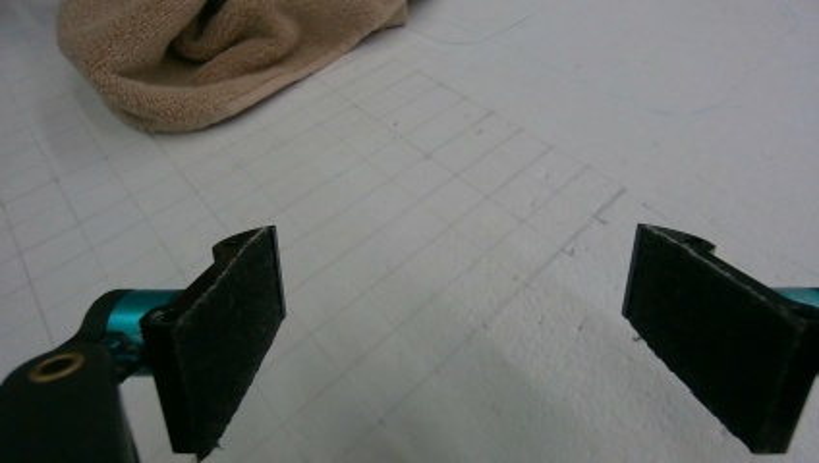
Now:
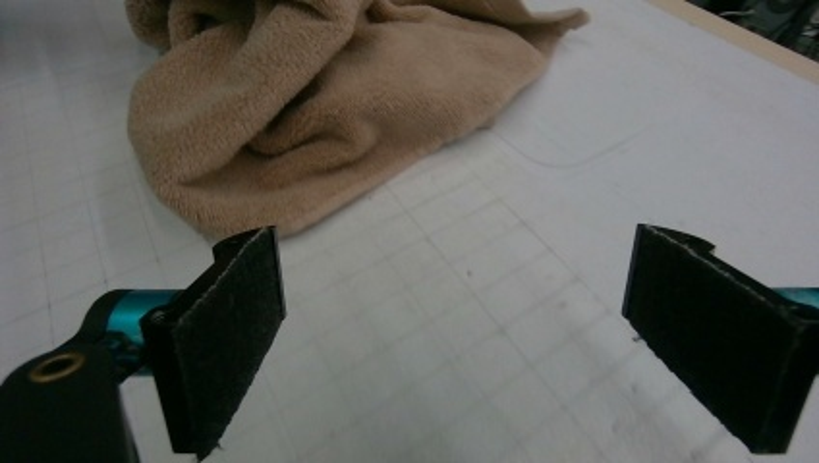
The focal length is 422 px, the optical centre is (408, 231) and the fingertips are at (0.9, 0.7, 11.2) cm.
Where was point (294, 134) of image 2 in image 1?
[220, 33]
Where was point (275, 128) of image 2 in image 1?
[201, 32]
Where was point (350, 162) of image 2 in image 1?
[278, 59]
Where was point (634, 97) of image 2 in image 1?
out of view
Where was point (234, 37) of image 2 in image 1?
out of view
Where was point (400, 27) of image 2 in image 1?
out of view
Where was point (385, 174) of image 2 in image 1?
[312, 67]
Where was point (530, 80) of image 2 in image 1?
out of view
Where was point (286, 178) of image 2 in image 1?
[220, 76]
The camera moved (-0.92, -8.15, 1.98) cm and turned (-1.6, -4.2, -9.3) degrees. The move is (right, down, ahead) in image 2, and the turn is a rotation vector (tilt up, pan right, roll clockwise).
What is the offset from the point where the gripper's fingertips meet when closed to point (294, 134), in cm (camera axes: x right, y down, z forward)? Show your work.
Same point in image 1: (220, 33)
Lens distortion: small
With the camera's turn undone = (220, 33) rotated by (1.6, 4.2, 9.3) degrees = (288, -1)
Disparity in y = -1 − 134 = -135 px
Pixels from centre = -1 − 231 = -232 px
Depth = (focal length × move down − pixels from centre × move ahead) / disparity = (422 × (-8.15) − (-232) × 1.98) / (-135) = (-3439.3 − (-459.36)) / (-135) = -2979.94 / (-135) = 22.1 cm
Right of the camera = (x − centre x) × depth / focal length = (294 − 408) × 22.1 / 422 = -6.0 cm
Down from the camera = (y − centre y) × depth / focal length = (134 − 231) × 22.1 / 422 = -5.1 cm
Offset = (right, down, depth) − fingertips = (-6.0, -5.1, 22.1) − (0.9, 0.7, 11.2) = (-6.9, -5.8, 10.9) cm
Between the fingers? no
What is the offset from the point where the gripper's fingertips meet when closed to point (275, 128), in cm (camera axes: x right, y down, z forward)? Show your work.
Same point in image 1: (201, 32)
Lens distortion: small
With the camera's turn undone = (201, 32) rotated by (1.6, 4.2, 9.3) degrees = (270, -4)
Disparity in y = -4 − 128 = -132 px
Pixels from centre = -4 − 231 = -235 px
Depth = (focal length × move down − pixels from centre × move ahead) / disparity = (422 × (-8.15) − (-235) × 1.98) / (-132) = (-3439.3 − (-465.3)) / (-132) = -2974 / (-132) = 22.5 cm
Right of the camera = (x − centre x) × depth / focal length = (275 − 408) × 22.5 / 422 = -7.1 cm
Down from the camera = (y − centre y) × depth / focal length = (128 − 231) × 22.5 / 422 = -5.5 cm
Offset = (right, down, depth) − fingertips = (-7.1, -5.5, 22.5) − (0.9, 0.7, 11.2) = (-8.0, -6.2, 11.3) cm
Between the fingers? no
